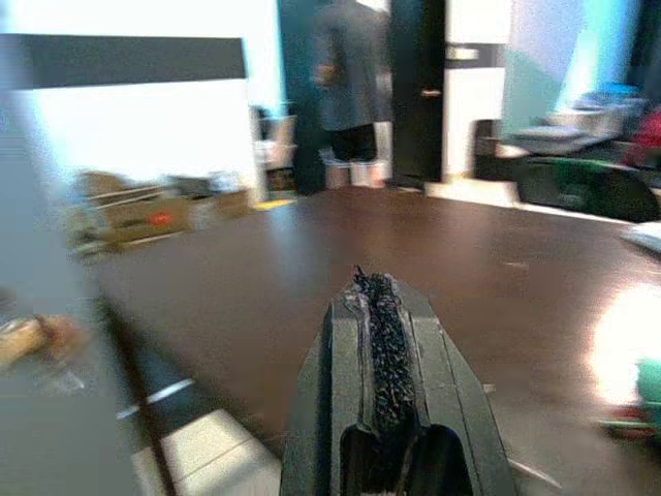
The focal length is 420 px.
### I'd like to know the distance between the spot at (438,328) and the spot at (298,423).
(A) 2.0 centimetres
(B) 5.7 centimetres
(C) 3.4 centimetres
C

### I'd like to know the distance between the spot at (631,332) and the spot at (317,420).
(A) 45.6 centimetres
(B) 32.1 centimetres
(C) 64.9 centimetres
A

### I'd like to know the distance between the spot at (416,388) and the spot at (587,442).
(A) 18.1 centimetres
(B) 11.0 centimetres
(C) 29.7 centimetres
C

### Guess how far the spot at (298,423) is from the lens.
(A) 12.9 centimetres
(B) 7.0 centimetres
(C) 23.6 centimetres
B

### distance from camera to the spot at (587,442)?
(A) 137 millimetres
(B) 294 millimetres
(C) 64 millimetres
B

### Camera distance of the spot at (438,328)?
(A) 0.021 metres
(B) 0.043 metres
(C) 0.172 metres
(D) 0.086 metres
D

